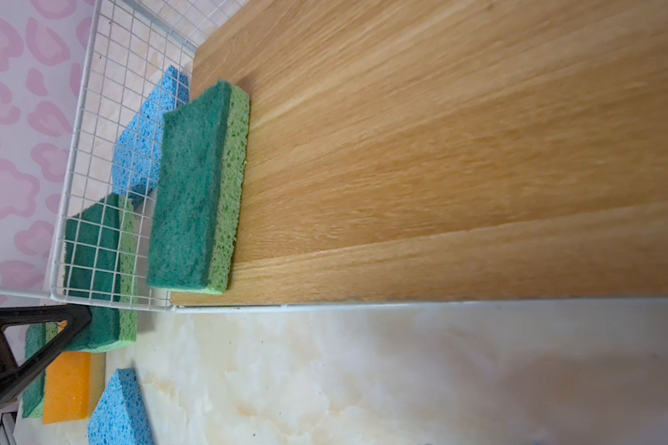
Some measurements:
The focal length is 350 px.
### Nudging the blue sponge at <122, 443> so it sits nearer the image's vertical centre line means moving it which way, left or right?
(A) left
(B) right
B

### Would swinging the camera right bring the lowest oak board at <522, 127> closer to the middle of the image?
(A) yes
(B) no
A

